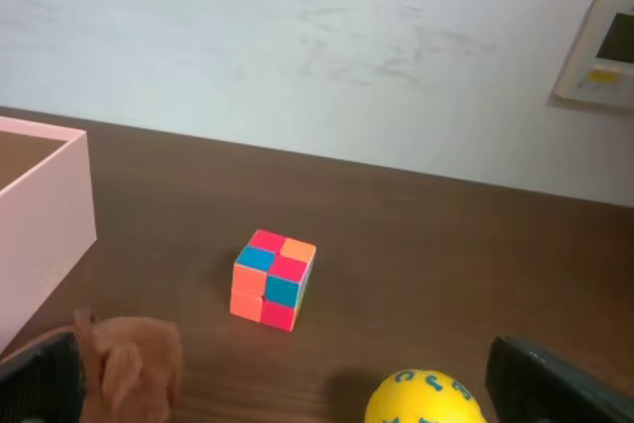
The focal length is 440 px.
| required end effector move to reach the ball located at <423, 406> | Right: 66 millimetres, down: 113 millimetres, forward: 81 millimetres. |
| lateral move to align with the brown toy located at <129, 346> | Left: 83 millimetres. |
| gripper lateral delta to the cube located at <274, 260> | Left: 13 millimetres. |
